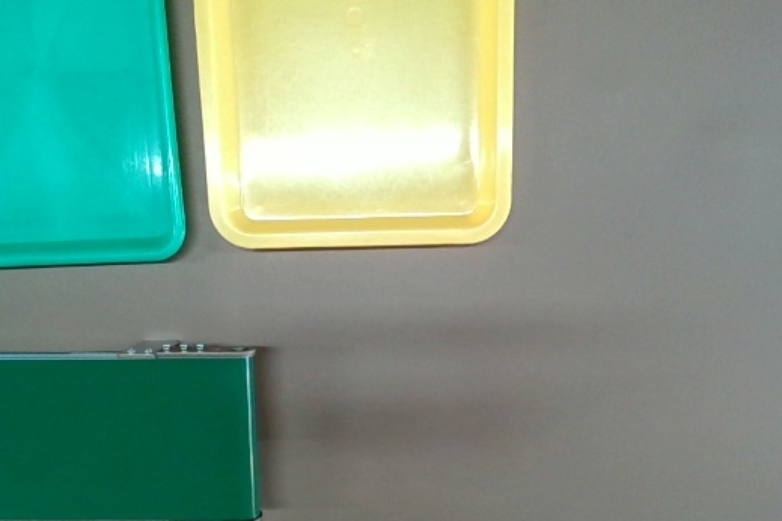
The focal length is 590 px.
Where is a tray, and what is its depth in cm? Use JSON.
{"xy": [357, 92], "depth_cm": 51.5}
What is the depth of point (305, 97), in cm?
51.6
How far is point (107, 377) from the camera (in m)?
0.49
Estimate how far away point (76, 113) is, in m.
0.52
